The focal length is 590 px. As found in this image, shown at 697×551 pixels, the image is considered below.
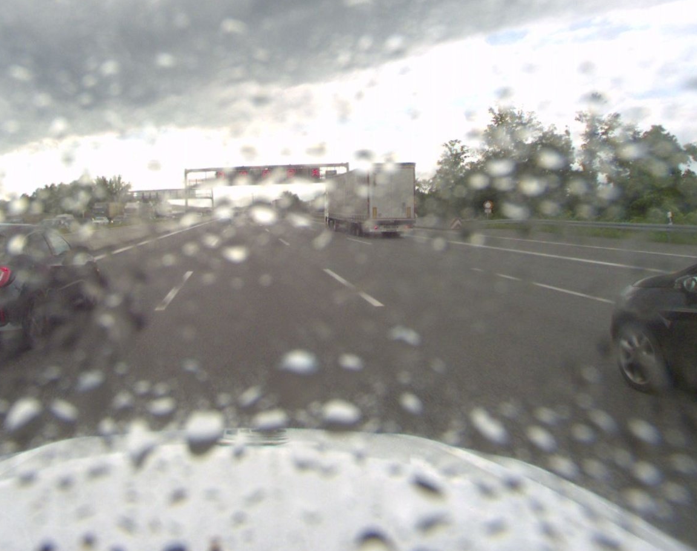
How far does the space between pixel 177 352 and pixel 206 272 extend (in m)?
8.65

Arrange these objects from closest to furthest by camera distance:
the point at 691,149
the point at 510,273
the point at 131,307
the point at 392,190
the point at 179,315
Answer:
the point at 179,315
the point at 131,307
the point at 510,273
the point at 392,190
the point at 691,149

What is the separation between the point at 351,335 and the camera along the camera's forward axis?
749 centimetres

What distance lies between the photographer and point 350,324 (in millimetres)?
8165

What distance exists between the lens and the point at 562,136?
2407 inches

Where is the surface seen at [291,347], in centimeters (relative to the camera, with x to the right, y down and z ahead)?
(-69, 78, 667)

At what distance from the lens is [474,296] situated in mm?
10992

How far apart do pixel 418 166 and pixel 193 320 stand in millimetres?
24148

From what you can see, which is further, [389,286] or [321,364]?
[389,286]

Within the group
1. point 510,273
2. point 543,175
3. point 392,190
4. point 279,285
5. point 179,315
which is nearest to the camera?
point 179,315

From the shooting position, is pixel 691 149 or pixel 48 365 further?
pixel 691 149

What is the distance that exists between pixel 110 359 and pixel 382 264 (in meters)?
11.6

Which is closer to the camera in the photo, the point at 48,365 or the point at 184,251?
the point at 48,365

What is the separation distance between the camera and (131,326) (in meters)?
7.63

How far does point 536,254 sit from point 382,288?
10491 mm

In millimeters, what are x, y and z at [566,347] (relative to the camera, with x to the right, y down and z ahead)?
(2245, 724, 7086)

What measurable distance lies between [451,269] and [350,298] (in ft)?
19.1

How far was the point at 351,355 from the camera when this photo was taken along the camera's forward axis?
6396 millimetres

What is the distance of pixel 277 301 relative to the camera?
395 inches

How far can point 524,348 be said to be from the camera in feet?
22.8

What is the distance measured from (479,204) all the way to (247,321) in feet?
219

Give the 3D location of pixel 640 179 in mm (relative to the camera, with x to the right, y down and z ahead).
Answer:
(20356, -7077, 47011)

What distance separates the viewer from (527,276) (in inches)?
562
